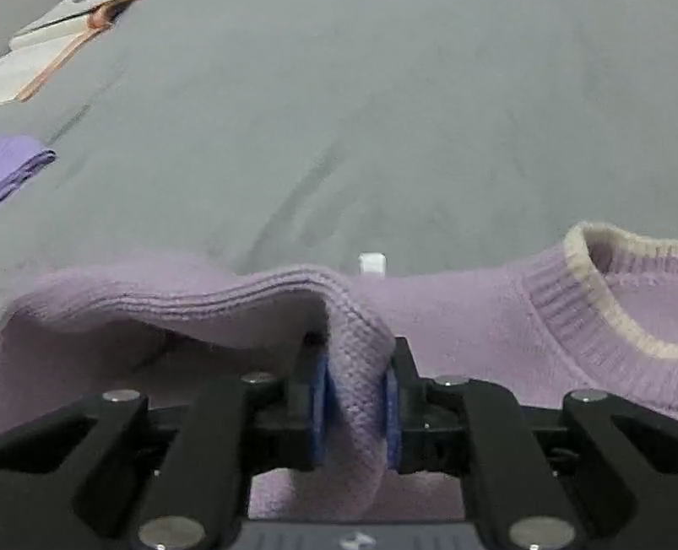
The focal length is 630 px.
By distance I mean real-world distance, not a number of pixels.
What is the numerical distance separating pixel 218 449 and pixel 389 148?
0.294 m

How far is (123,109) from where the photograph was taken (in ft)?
1.855

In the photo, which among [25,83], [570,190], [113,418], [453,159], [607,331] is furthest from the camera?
[25,83]

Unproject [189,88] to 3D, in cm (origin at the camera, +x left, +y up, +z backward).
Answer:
(13.6, 16.5, -53.8)

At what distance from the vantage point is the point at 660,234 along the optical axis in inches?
9.38

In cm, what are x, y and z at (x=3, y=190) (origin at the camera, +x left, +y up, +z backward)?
(31.7, 7.3, -53.3)

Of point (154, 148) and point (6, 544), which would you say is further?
point (154, 148)

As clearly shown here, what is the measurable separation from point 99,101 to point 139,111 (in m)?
0.107

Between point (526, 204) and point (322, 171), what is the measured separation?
12.7 cm

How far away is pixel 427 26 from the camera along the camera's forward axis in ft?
1.485

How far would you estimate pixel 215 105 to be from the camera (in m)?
0.485

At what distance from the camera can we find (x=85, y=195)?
461 mm

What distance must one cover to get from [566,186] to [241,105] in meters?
0.277

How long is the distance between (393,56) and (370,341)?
35.8 centimetres

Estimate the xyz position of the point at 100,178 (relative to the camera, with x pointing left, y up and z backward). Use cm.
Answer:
(19.0, 7.3, -47.3)

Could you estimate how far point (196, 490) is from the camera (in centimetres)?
6.8

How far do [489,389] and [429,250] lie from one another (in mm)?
187

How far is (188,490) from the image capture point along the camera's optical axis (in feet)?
0.223

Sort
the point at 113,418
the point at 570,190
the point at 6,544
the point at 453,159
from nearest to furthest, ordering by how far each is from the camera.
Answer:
1. the point at 6,544
2. the point at 113,418
3. the point at 570,190
4. the point at 453,159

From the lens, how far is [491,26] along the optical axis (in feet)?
1.368

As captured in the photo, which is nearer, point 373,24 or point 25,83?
point 373,24

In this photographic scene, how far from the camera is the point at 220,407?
91mm

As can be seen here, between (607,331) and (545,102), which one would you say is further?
(545,102)
